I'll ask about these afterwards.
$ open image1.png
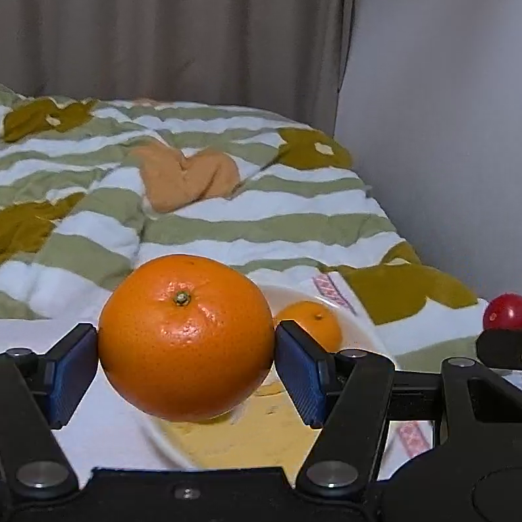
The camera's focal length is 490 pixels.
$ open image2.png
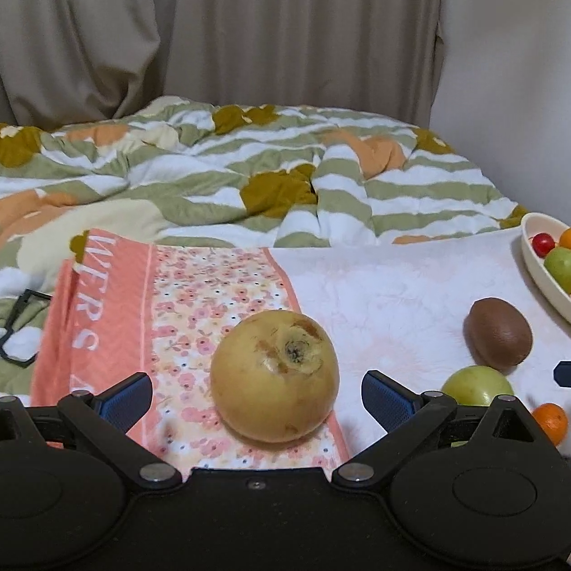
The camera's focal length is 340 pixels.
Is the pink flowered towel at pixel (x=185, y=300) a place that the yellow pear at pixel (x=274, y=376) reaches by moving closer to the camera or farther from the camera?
Farther.
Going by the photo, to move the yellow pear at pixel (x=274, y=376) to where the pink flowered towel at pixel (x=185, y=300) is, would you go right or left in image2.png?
Left.
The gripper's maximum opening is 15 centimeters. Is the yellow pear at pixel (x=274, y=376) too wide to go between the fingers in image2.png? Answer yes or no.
No.
